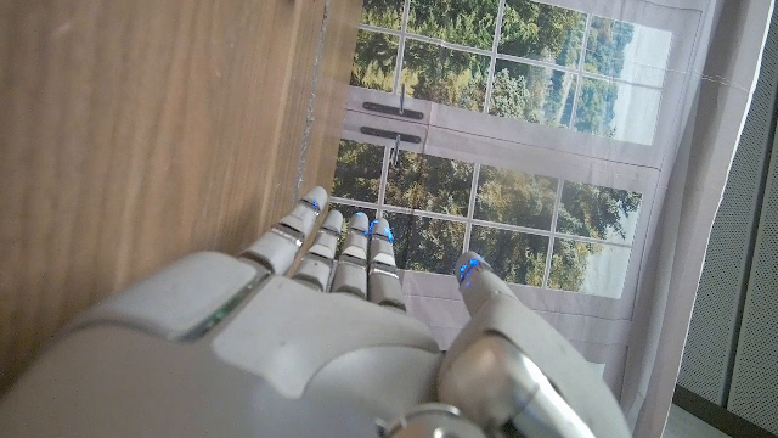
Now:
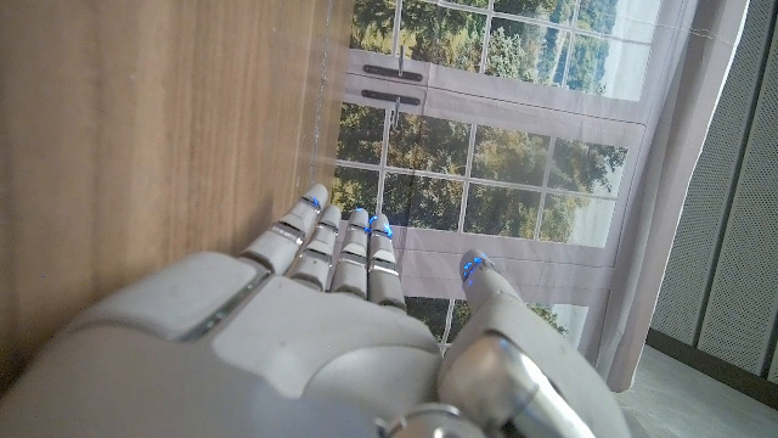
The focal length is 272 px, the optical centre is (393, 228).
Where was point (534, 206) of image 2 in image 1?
[542, 251]
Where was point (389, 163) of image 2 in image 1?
[387, 201]
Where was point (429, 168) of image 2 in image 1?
[429, 208]
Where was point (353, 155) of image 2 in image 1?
[349, 192]
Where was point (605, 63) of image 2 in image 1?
[615, 106]
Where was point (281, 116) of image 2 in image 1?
[234, 169]
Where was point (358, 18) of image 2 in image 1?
[359, 57]
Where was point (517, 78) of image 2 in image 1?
[522, 119]
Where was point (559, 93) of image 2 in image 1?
[567, 134]
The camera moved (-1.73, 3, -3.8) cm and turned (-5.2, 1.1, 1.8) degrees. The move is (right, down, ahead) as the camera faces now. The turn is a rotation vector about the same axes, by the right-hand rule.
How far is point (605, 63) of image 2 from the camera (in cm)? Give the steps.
Same point in image 1: (615, 106)
Lens distortion: small, but non-square pixels can throw off triangulation
Estimated depth ≈ 62.0 cm
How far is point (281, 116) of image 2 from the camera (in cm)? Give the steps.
Same point in image 1: (234, 169)
Lens distortion: small, but non-square pixels can throw off triangulation
Estimated depth ≈ 18.8 cm
